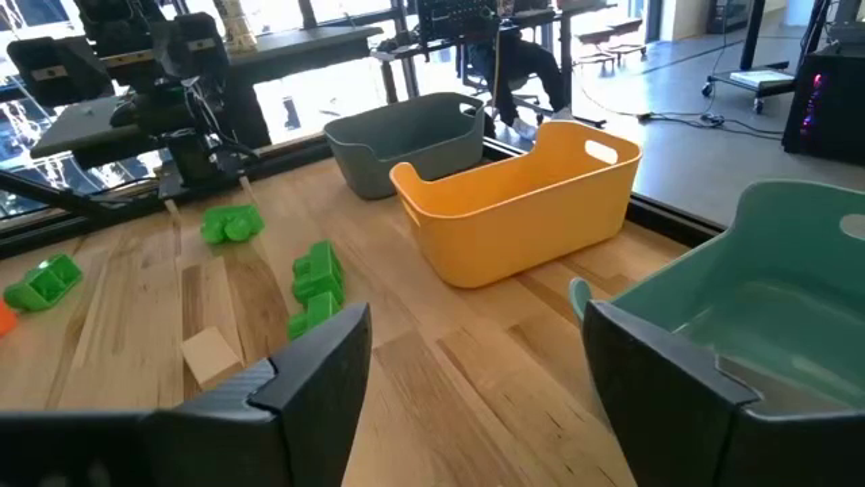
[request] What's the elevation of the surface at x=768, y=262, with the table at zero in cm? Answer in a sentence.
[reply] Its height is 2.6 cm.
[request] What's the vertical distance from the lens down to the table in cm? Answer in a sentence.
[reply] It's 22.8 cm up.
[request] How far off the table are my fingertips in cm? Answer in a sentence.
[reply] The tips are 15.5 cm up.
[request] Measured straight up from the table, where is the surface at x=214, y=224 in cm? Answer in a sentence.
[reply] It's 2.5 cm up.
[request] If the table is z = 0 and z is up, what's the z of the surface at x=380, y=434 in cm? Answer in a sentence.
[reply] It's 0.0 cm up.
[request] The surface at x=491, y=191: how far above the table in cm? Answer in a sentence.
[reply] Its height is 2.5 cm.
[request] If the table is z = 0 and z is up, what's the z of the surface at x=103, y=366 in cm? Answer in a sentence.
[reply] Its height is 0.0 cm.
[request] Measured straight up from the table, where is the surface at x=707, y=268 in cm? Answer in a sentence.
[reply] It's 3.5 cm up.
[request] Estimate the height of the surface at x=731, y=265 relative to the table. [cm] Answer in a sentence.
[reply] It's 2.8 cm up.
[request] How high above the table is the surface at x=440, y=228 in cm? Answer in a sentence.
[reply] It's 6.8 cm up.
